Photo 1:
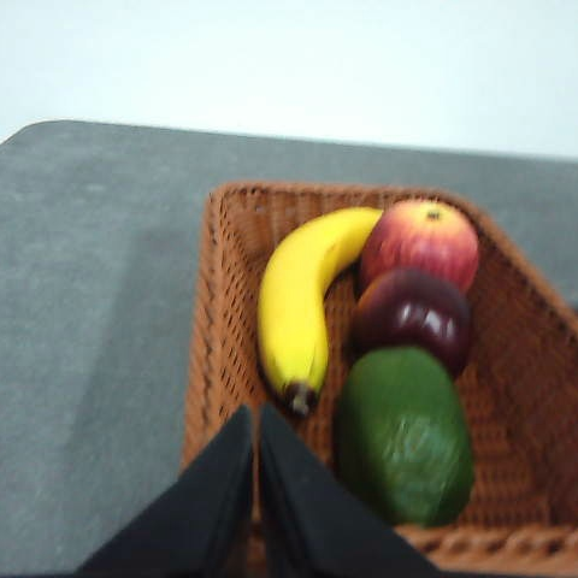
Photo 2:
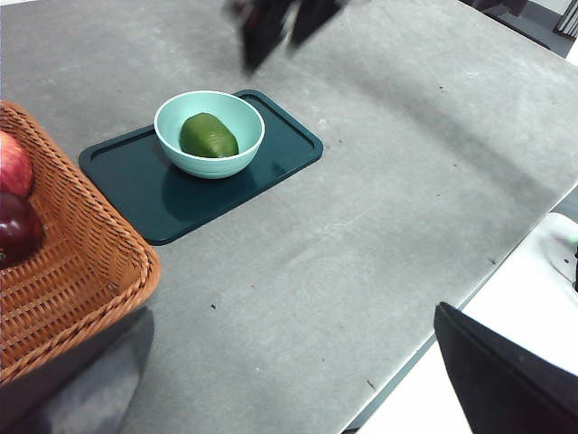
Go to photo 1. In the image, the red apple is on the right.
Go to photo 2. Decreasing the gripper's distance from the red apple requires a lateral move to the left.
